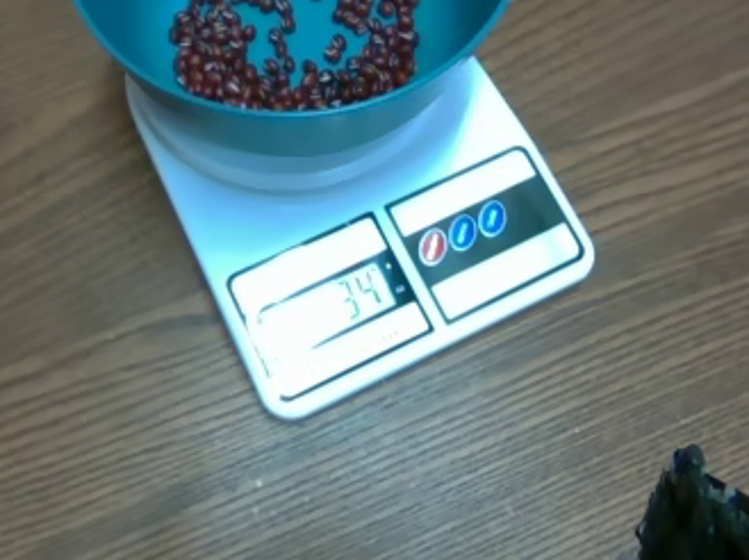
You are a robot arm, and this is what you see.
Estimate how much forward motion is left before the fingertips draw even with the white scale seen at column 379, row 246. 202 millimeters
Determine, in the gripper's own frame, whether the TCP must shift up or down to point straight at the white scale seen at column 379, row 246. down
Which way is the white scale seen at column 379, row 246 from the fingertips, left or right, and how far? right 30 millimeters
